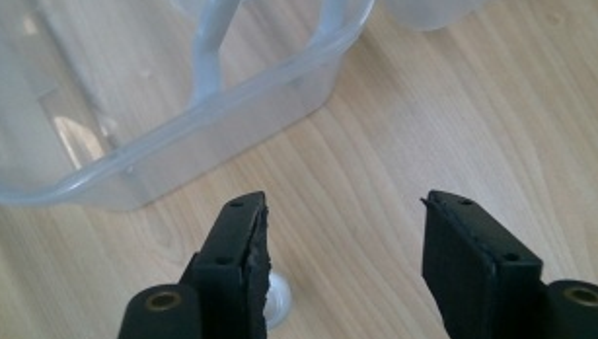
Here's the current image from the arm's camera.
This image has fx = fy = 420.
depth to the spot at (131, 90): 0.276 m
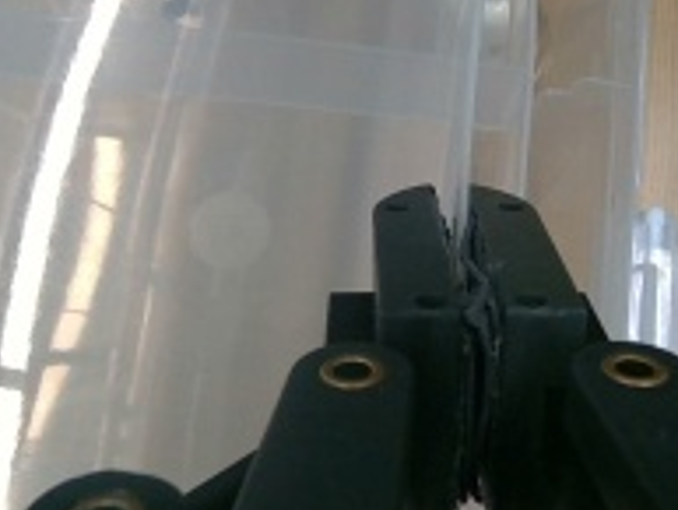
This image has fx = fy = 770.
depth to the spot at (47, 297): 0.215 m
